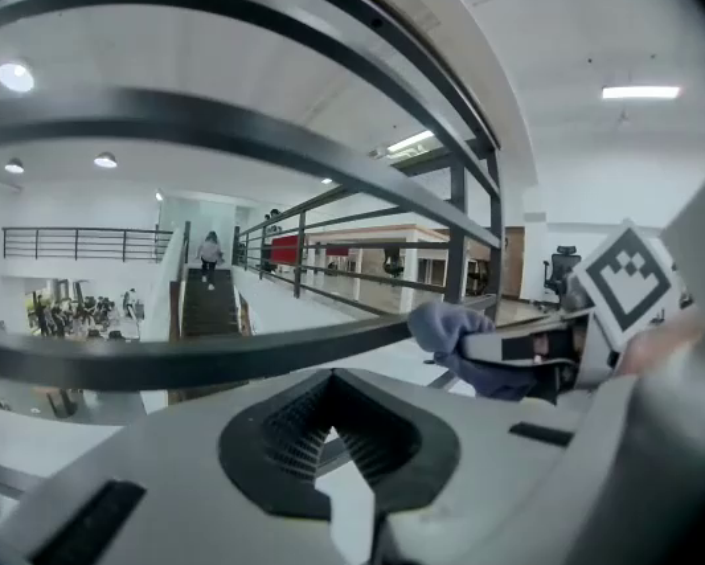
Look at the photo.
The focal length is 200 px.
From the viewpoint of this photo, point (331, 99) is 3.05 m away.
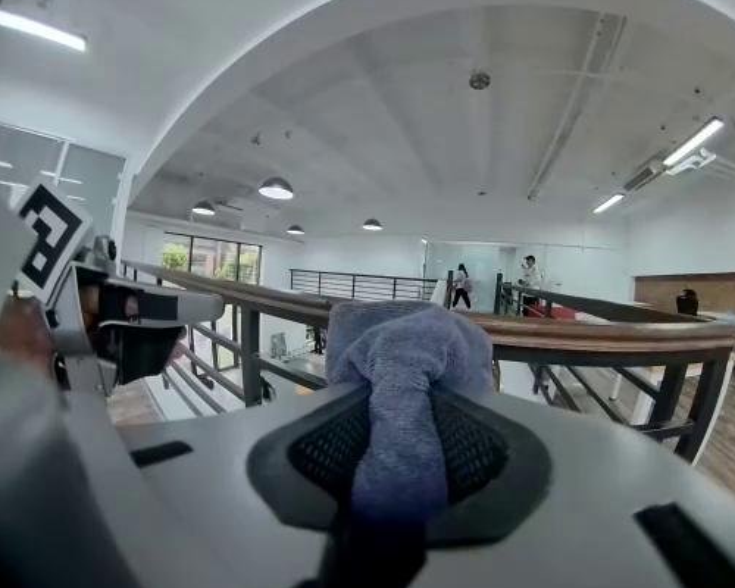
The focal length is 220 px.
From the viewpoint of this photo, point (307, 168) is 5.28 m away.
